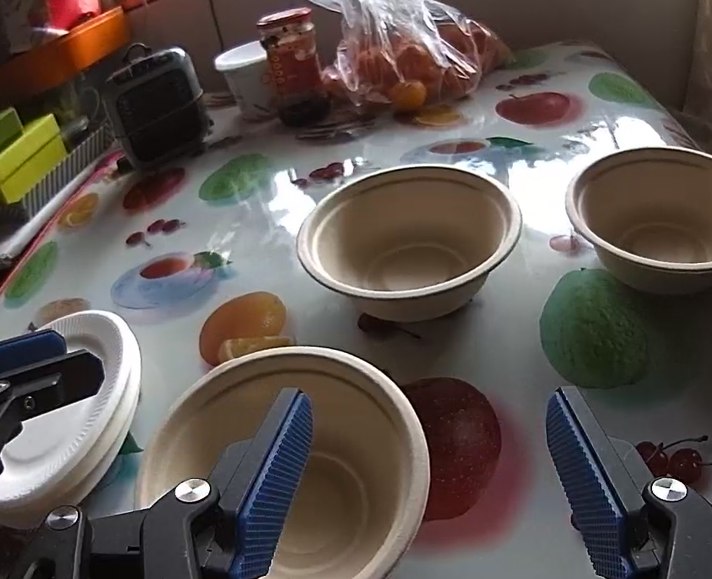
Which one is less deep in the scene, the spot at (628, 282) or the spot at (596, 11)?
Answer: the spot at (628, 282)
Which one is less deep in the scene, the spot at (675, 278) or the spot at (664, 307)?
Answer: the spot at (675, 278)
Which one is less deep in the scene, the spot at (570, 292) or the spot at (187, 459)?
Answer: the spot at (187, 459)
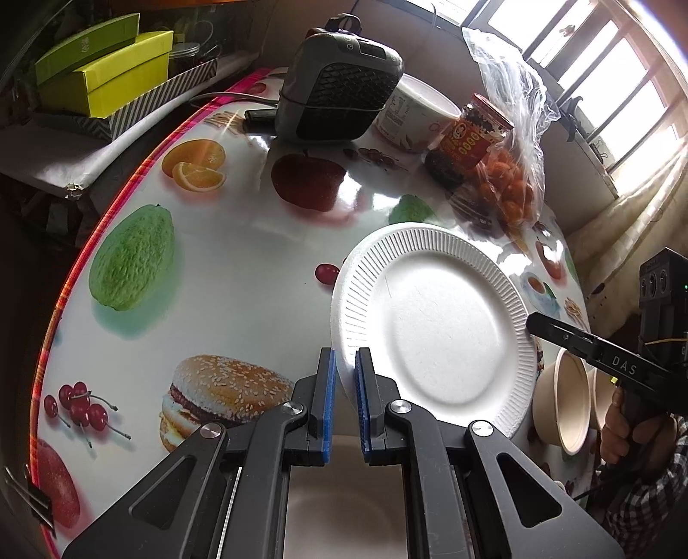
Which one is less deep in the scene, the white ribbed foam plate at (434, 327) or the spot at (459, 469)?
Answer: the spot at (459, 469)
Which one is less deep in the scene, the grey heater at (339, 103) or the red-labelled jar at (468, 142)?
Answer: the grey heater
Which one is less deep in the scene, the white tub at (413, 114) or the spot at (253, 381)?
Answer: the spot at (253, 381)
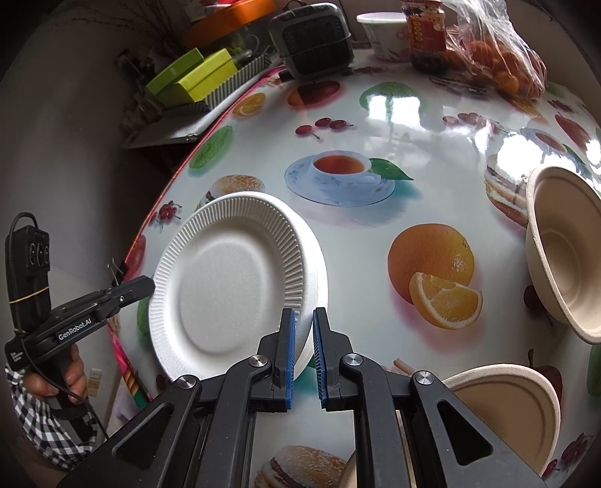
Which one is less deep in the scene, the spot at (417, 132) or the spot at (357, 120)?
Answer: the spot at (417, 132)
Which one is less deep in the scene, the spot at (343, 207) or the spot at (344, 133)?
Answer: the spot at (343, 207)
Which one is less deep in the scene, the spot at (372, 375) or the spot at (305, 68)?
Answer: the spot at (372, 375)
